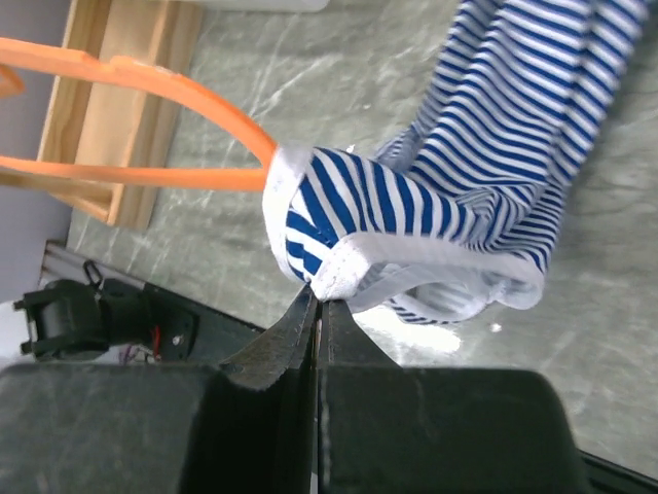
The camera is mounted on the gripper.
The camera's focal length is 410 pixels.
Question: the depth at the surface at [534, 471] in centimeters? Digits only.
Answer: 2.9

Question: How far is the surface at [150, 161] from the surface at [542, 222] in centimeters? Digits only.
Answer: 48.4

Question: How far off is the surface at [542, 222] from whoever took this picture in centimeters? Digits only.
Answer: 28.0

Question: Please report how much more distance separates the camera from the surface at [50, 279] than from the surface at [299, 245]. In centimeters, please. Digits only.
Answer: 54.6

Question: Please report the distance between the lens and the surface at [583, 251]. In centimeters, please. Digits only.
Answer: 31.1

